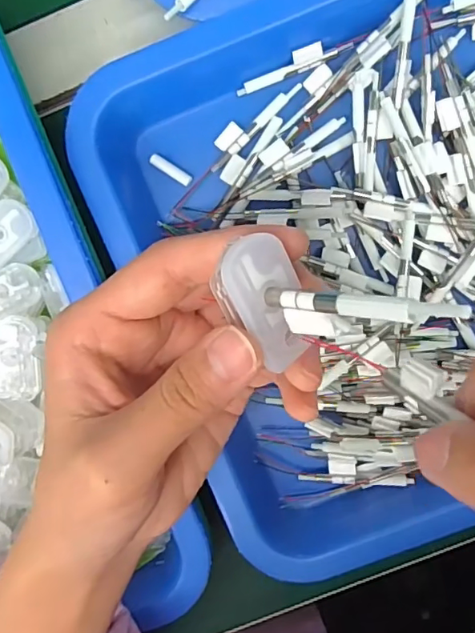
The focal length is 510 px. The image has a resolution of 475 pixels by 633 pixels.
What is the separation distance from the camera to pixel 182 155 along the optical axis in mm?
257

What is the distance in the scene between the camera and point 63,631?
197mm

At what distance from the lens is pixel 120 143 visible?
10.22 inches

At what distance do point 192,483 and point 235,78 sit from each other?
0.189 metres

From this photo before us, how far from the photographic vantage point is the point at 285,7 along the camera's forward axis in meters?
0.222

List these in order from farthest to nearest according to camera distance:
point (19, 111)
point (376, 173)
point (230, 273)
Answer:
point (376, 173), point (19, 111), point (230, 273)

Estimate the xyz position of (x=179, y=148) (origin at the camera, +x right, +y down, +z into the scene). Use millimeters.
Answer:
(-29, -85, 258)

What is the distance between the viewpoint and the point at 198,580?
0.823 feet

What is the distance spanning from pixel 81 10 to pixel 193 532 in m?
0.258

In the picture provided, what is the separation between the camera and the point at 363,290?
24.8 cm

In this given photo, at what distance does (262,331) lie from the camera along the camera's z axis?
0.449ft

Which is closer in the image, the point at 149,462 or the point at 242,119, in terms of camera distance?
the point at 149,462

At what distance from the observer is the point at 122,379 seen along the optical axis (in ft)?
0.532

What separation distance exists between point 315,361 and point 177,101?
170 mm

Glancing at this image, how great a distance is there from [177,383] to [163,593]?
0.164 m

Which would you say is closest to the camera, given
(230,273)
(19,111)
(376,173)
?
(230,273)

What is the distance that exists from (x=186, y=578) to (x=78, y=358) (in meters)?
0.149

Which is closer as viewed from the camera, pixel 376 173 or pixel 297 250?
pixel 297 250

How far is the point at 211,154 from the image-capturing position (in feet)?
0.838

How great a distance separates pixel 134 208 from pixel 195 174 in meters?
0.036

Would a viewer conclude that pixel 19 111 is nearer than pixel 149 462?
No

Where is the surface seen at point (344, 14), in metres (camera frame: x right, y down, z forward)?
(0.052, -0.146, 0.239)

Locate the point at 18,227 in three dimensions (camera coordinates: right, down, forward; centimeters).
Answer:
(-9.9, -4.1, 24.1)
